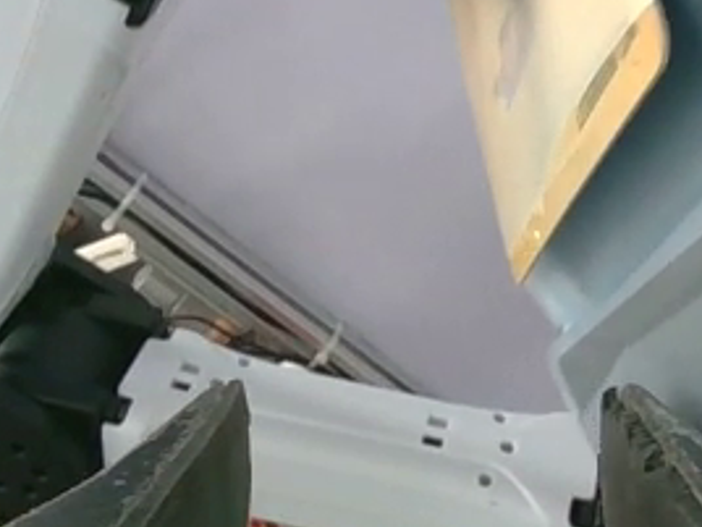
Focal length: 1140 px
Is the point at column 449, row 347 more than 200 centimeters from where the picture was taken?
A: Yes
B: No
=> B
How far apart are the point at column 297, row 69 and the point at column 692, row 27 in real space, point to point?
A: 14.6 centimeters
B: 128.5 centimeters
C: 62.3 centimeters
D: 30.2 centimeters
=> C
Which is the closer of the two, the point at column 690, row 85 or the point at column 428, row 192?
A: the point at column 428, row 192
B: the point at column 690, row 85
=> B
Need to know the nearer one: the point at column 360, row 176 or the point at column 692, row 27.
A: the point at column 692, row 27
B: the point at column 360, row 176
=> A
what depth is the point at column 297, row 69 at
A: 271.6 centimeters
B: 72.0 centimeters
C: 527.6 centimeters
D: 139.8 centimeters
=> B
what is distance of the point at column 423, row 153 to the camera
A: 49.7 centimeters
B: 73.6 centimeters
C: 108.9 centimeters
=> B
